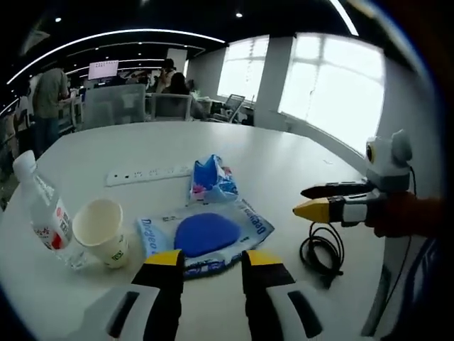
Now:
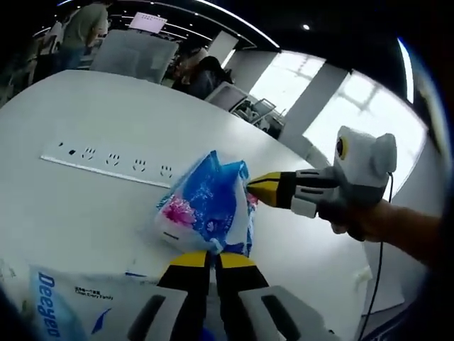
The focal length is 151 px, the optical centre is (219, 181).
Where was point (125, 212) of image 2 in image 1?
[174, 190]
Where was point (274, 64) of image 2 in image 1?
[227, 59]
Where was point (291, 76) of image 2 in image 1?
[246, 63]
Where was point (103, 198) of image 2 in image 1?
[160, 189]
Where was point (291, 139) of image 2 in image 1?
[265, 118]
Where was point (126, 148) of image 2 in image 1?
[157, 166]
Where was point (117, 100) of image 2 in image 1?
[127, 143]
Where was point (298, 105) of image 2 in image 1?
[263, 87]
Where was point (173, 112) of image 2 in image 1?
[169, 137]
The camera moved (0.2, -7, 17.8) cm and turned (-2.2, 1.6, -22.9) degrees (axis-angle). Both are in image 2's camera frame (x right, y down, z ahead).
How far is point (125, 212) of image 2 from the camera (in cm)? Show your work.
In image 1: (174, 190)
Lens distortion: too large to triangulate
Depth by eye: about 14.9 cm
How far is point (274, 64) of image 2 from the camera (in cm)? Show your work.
In image 1: (227, 59)
Lens distortion: too large to triangulate
Depth by eye: about 315.6 cm
